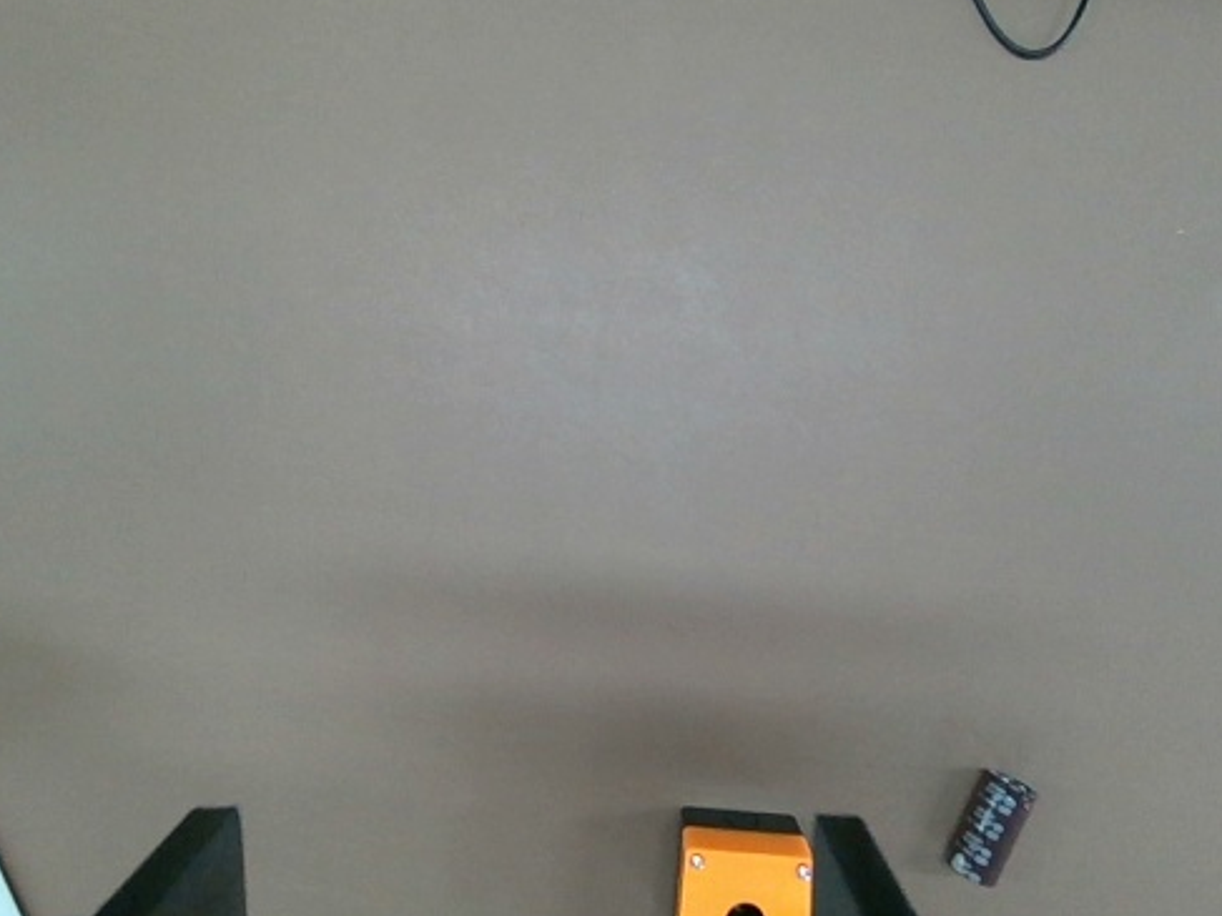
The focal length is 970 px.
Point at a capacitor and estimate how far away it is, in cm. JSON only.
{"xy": [997, 829], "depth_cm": 56.0}
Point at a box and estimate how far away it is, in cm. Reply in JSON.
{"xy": [746, 904], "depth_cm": 54.3}
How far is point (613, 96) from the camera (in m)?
0.571
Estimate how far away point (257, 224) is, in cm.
58.3
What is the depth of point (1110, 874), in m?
0.587
